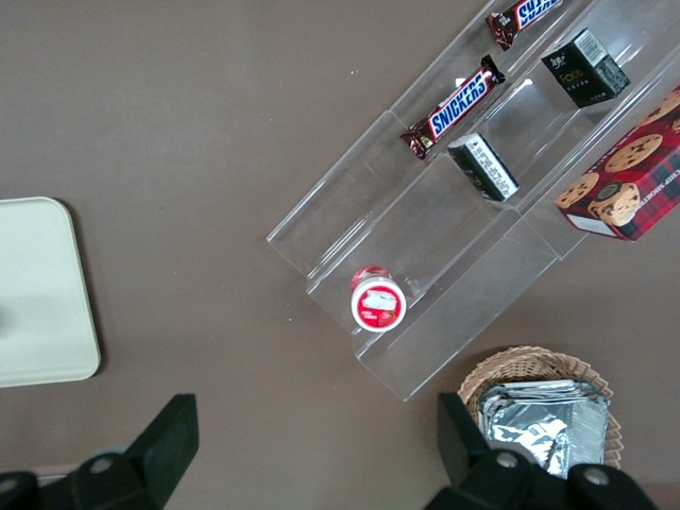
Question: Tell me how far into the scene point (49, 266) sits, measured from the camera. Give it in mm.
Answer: Around 567 mm

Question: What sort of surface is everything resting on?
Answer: A plain brownish-grey tabletop

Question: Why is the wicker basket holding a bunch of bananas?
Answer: It isn't; the basket holds a shiny silver foil package.

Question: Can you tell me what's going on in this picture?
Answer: A robot gripper's dark fingers reach in over a table with a clear divided tray of small packaged items, a plaid box with cookies on it, a white board or tray, and a wicker basket holding a silver foil package.

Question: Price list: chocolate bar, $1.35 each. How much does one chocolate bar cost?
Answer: $1.35

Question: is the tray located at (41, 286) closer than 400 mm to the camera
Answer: No

